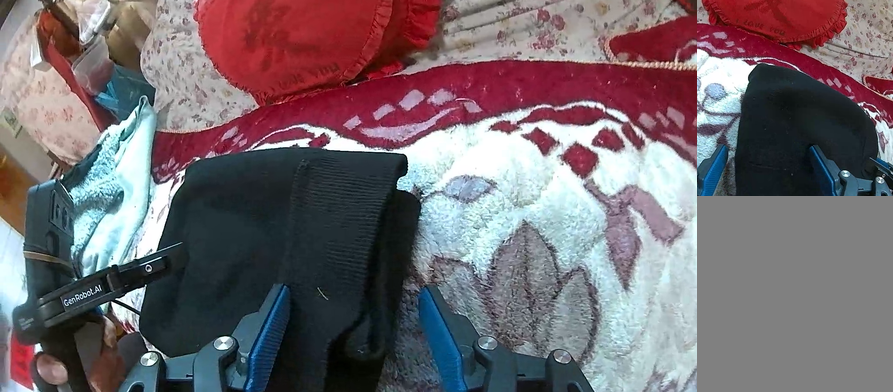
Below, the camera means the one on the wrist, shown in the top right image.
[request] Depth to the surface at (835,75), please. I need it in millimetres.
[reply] 321mm.
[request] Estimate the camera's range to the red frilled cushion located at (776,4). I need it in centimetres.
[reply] 26.4cm.
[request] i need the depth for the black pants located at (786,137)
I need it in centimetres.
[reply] 10.7cm.
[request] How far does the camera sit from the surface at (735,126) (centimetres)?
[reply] 13.0cm.
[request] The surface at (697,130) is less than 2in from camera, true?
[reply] No.
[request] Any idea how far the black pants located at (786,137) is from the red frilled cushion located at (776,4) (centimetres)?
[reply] 30.9cm.
